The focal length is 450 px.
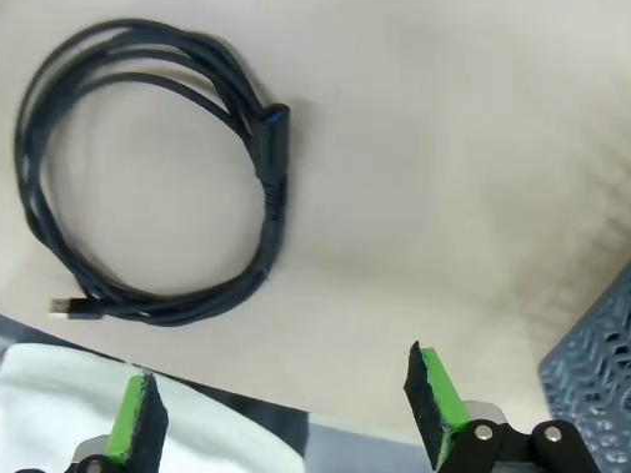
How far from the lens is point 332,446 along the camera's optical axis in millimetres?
1958

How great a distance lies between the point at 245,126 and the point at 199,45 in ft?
0.143

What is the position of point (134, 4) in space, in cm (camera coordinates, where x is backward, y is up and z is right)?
(-17.8, 10.8, -8.1)

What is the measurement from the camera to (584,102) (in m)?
0.203

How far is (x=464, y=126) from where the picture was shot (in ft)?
0.699

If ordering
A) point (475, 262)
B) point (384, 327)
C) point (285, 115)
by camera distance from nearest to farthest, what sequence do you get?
point (285, 115)
point (475, 262)
point (384, 327)

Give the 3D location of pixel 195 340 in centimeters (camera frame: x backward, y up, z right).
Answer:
(-28.8, -6.9, -7.9)

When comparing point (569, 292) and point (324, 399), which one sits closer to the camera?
point (569, 292)

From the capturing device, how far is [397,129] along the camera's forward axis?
0.214 metres

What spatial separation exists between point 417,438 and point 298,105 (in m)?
0.292

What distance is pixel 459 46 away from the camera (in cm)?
19.2

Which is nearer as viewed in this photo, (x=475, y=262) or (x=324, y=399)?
(x=475, y=262)

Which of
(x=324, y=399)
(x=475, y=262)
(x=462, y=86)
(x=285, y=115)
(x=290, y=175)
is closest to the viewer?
(x=285, y=115)

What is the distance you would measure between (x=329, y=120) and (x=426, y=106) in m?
0.047

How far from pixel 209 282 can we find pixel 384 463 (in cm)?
215.9

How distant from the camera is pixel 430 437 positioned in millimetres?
113

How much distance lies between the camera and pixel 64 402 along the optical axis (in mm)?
270

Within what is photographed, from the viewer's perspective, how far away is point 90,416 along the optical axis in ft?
0.880

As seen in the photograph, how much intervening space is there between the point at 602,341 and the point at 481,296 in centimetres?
9.4

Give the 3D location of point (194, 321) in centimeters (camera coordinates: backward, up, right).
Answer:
(-26.5, -5.1, -7.3)

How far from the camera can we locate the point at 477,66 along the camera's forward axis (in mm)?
196

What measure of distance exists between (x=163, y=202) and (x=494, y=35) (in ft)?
0.618
